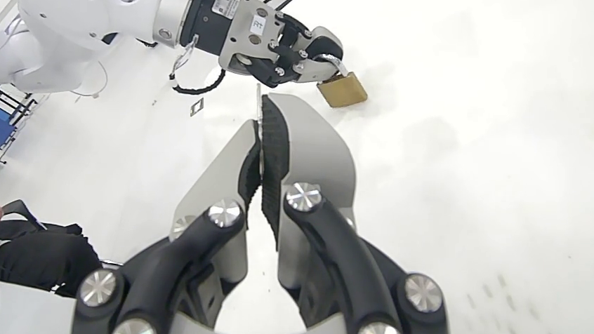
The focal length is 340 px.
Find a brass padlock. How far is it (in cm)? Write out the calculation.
Pixel: (343, 89)
Edge pixels: (320, 92), (350, 72)
Apparent span = √((350 − 320)² + (92 − 72)²) = 36 px
True span ≈ 3.8 cm
Depth = focal length × true span ÷ apparent span = 340 × 3.8 ÷ 36 = 35.9 cm
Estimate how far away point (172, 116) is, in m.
2.863
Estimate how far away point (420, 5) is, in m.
0.378
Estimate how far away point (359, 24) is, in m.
0.436
